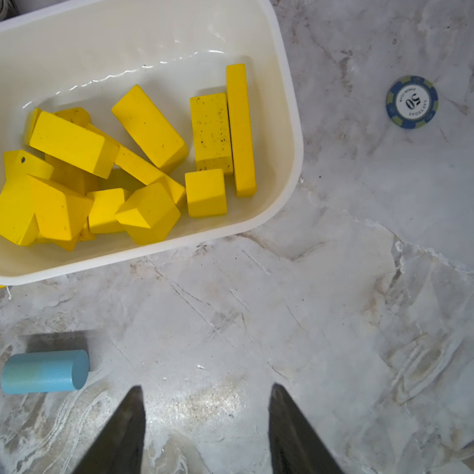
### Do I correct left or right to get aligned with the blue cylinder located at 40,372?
left

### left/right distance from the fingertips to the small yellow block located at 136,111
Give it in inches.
2.2 inches to the left

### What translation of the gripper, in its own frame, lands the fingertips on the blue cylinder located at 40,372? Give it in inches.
5.3 inches to the left; 4.0 inches down; 3.8 inches forward

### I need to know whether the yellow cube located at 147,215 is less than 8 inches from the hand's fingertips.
yes

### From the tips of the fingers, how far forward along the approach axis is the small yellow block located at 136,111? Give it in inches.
approximately 6.8 inches

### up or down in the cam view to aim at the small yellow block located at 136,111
up

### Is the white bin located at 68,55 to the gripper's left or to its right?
left

